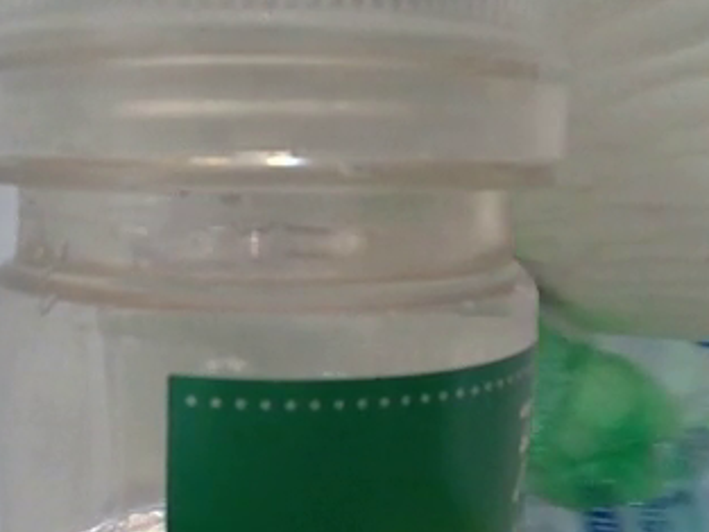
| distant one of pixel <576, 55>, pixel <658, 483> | Pixel <658, 483>. |
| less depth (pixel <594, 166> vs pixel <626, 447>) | Pixel <594, 166>. |
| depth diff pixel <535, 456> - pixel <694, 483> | -5 centimetres. |
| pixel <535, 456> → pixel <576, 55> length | 13 centimetres. |
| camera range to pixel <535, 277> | 31 centimetres. |
